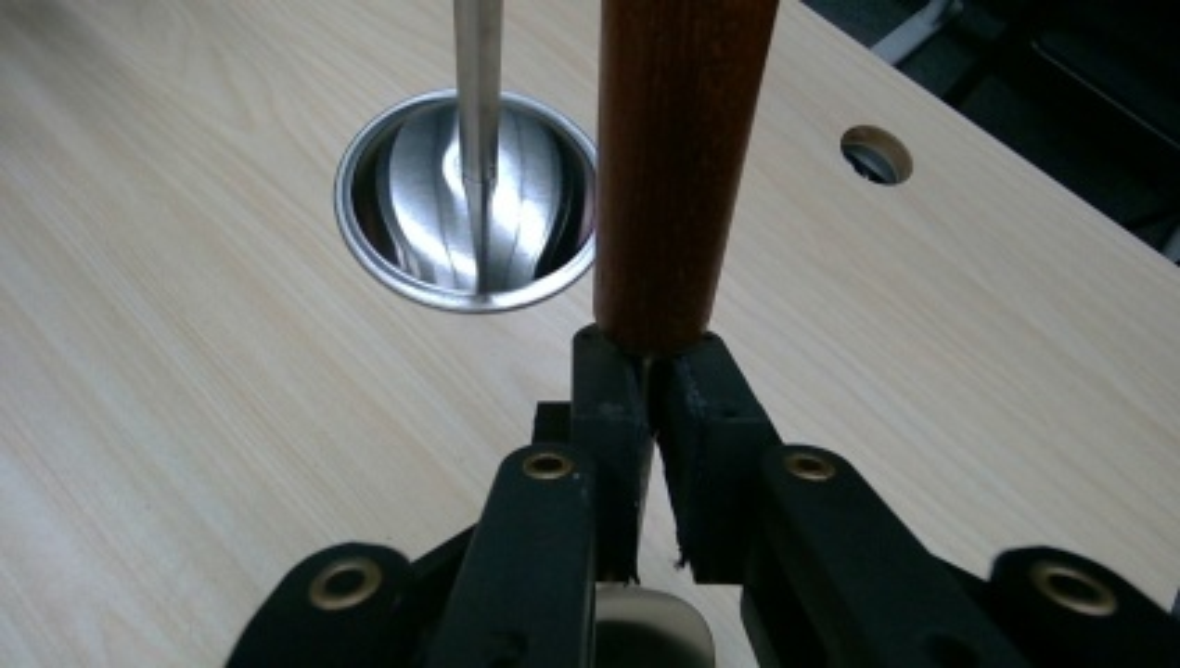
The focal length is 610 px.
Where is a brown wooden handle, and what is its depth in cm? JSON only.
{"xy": [686, 48], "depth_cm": 6.4}
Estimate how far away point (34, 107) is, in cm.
31.1
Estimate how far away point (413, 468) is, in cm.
26.3
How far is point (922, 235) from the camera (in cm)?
36.5
